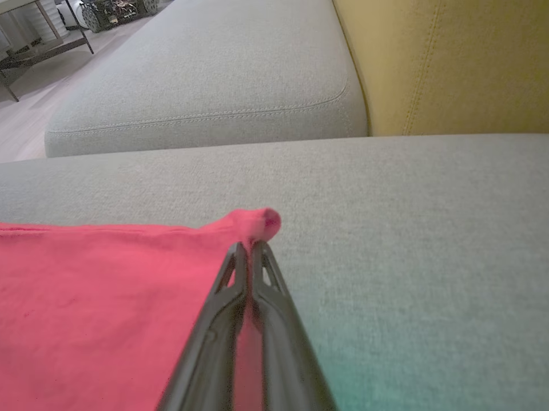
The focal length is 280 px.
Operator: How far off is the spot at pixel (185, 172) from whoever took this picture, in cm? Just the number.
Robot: 25.2
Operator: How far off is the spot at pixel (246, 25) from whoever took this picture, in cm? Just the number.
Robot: 57.9
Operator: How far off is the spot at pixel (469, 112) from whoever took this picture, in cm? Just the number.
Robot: 33.3
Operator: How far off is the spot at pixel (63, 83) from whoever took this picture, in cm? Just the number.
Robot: 166.2
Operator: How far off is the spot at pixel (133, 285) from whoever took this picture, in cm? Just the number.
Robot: 13.2
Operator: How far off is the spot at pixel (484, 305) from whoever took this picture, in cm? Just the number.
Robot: 14.2
